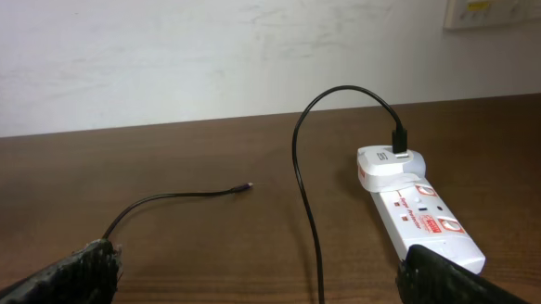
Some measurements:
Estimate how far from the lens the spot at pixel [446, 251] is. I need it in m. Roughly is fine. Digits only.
0.27
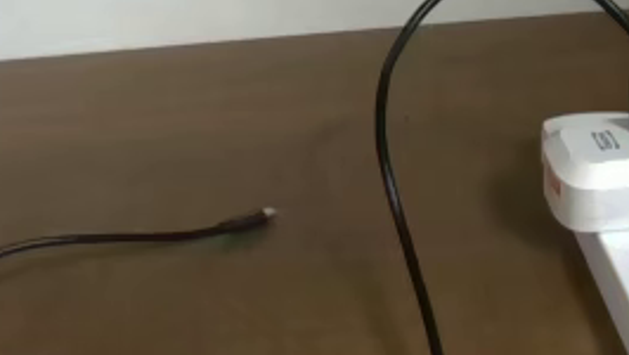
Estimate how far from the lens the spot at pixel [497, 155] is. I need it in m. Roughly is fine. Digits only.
0.45
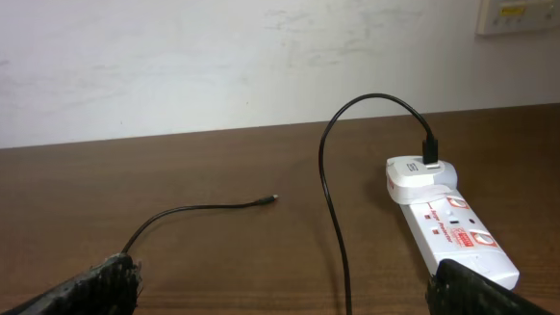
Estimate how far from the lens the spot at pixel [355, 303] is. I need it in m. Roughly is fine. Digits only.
0.27
